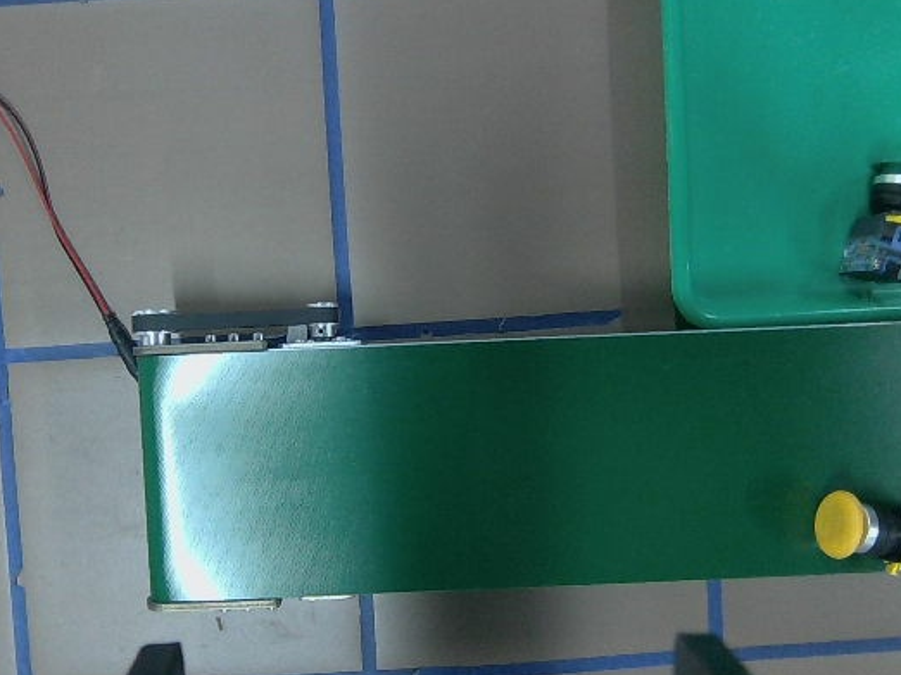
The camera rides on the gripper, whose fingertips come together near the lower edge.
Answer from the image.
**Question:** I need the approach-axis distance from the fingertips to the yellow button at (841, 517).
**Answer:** Around 12 in forward.

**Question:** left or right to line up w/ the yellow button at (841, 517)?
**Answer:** For the yellow button at (841, 517), it's right.

